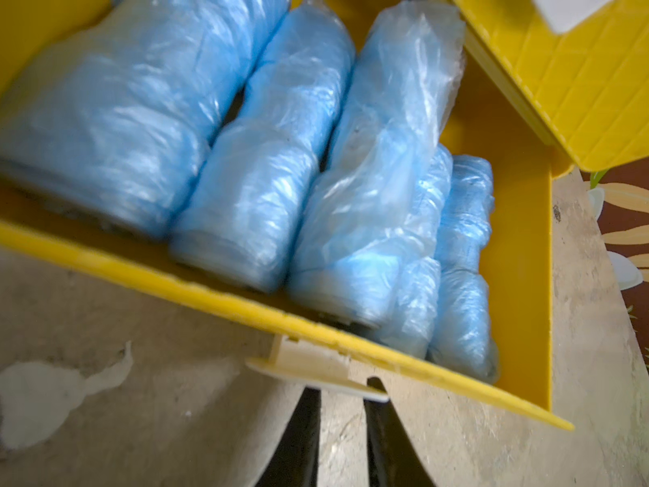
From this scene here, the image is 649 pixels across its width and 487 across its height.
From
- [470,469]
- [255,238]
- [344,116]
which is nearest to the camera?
[255,238]

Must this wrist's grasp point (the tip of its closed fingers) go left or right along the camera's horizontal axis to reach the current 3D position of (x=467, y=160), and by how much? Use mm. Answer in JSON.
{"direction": "right", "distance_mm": 64}

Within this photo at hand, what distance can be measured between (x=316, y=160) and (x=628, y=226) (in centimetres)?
56.4

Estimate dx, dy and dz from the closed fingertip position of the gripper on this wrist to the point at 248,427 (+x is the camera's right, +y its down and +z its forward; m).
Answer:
(-0.036, 0.015, 0.008)

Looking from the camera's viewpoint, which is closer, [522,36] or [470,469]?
[522,36]

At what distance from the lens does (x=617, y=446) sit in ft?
0.867

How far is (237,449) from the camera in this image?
101 mm

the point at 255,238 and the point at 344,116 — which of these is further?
the point at 344,116

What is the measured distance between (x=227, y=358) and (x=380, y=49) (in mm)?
117

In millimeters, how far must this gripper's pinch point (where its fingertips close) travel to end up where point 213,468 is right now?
51

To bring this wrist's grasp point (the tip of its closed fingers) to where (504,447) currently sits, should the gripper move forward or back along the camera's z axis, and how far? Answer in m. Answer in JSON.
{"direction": "forward", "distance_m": 0.077}

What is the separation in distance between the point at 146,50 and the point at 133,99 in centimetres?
1.4

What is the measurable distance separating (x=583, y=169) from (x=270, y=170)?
0.457ft

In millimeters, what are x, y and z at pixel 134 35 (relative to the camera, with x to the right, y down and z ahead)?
(-49, -51, 74)

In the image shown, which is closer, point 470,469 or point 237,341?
point 237,341

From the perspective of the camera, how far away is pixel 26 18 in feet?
0.223

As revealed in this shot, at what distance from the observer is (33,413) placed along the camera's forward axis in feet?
0.267

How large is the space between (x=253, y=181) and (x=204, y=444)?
0.278ft

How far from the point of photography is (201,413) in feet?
0.323

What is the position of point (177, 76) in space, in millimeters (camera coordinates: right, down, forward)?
(-40, -43, 78)

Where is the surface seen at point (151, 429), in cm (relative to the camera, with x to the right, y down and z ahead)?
(-5.4, 5.5, 9.2)

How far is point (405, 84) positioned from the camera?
88 mm

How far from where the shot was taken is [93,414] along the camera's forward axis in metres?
0.087

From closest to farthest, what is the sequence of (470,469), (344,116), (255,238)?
(255,238) → (344,116) → (470,469)

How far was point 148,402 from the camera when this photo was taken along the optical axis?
3.65 inches

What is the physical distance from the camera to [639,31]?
71mm

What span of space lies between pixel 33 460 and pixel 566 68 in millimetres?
193
